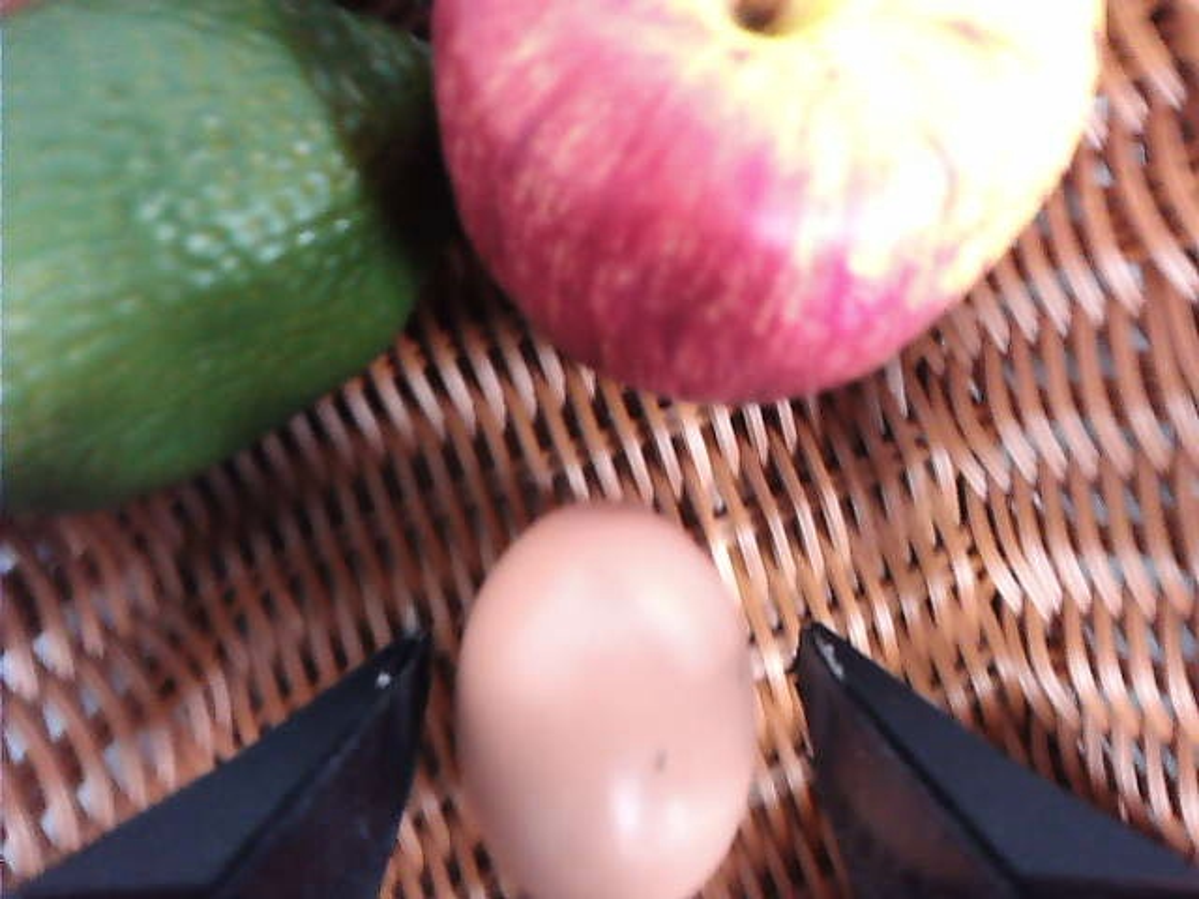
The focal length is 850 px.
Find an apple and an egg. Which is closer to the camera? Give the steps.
Apple: at (725, 197), depth ≈ 7.3 cm
Egg: at (606, 693), depth ≈ 10.6 cm
Compare the depths: 7.3 < 10.6
Closer: apple
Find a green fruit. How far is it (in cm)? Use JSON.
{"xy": [222, 169], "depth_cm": 9.1}
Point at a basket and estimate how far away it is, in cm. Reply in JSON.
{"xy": [980, 510], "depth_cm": 14.3}
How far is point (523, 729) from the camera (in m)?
0.107
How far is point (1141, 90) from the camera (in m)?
0.100
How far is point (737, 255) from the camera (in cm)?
7.6
